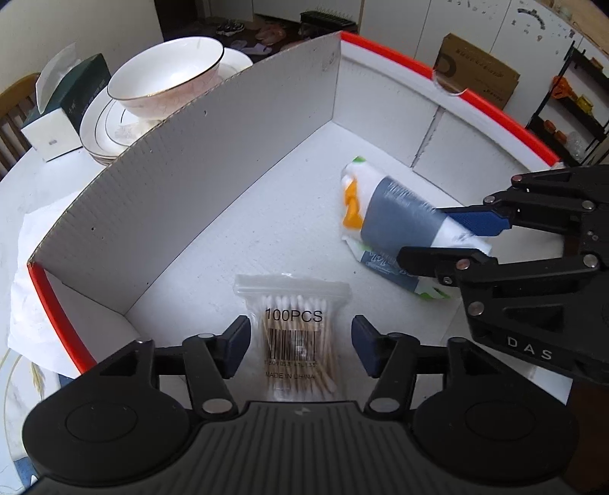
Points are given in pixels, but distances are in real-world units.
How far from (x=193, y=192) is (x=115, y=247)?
66 millimetres

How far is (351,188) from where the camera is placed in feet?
0.60

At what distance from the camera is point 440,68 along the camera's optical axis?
114.7cm

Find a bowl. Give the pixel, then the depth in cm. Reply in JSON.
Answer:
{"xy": [168, 72], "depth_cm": 22.4}

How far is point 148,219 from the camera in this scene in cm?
16.1

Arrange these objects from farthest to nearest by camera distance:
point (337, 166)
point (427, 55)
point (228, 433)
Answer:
point (427, 55), point (337, 166), point (228, 433)

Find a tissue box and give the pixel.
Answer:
[61,110]

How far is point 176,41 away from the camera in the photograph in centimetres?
21.6

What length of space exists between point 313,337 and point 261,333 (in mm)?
33

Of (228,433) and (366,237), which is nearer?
(228,433)

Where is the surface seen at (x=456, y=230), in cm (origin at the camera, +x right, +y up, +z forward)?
(8.5, 1.3, 14.0)

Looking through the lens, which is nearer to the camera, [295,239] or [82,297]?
[82,297]

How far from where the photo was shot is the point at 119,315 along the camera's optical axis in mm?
177

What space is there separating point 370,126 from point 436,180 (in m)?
0.08

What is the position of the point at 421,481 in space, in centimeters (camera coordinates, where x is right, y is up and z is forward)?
(2.1, -4.1, 3.5)

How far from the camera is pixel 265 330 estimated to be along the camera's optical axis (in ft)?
0.58

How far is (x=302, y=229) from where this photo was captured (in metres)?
0.23

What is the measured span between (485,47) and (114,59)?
68.26 inches

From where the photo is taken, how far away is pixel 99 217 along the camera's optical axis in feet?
0.41

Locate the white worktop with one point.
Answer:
(34, 190)
